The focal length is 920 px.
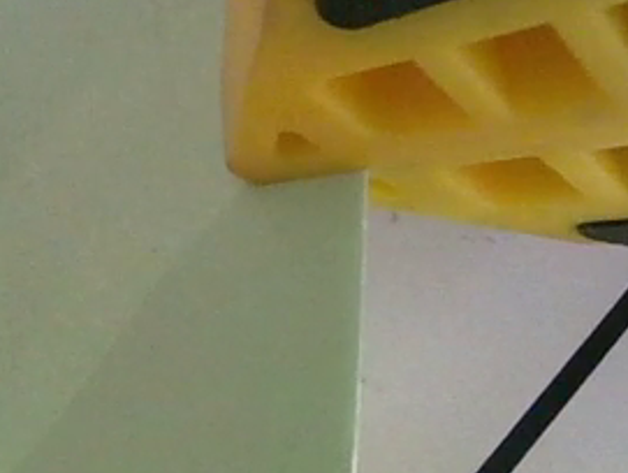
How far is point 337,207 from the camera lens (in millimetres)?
92

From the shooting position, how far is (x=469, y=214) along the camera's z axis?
0.10 metres

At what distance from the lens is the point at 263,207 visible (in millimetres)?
97

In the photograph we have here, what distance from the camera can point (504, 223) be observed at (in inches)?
3.81

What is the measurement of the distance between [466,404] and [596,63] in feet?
0.29

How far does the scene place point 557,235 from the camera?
0.10 metres

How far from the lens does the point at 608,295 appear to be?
15.6 cm

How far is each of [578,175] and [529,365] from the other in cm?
7.2

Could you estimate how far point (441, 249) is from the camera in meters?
0.16

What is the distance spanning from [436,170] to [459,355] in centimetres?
7.0

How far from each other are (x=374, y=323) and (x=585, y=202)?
70mm

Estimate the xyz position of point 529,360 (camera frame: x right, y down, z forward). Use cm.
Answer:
(3.5, 2.0, 14.9)

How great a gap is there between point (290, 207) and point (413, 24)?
0.03m

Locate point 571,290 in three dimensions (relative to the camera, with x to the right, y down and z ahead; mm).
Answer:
(43, 9, 156)

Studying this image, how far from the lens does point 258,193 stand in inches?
3.86

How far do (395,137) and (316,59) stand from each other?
0.01 m

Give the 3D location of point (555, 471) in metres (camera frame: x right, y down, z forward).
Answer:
(0.036, 0.036, 0.139)

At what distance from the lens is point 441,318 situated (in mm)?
154
